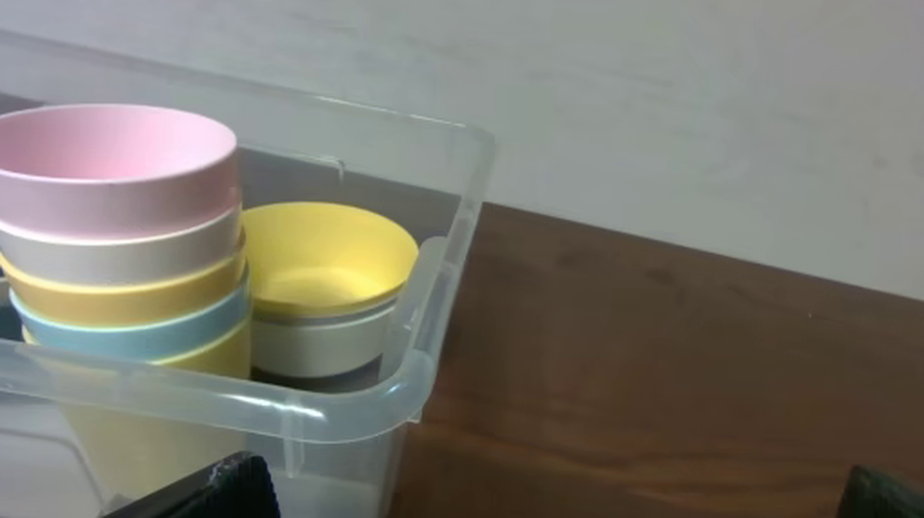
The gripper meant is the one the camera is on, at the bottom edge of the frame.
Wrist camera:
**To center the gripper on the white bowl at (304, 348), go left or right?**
Confirmed: left.

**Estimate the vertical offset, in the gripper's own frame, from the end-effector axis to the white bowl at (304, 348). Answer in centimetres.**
Go 8.2cm down.

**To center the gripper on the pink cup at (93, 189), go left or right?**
Confirmed: left.

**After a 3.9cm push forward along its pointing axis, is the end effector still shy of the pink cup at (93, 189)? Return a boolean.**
true

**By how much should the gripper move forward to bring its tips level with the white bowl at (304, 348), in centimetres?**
19.5cm or so.

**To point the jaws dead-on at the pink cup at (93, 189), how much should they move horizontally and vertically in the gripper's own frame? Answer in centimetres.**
Move 13.0cm left and 2.9cm up.

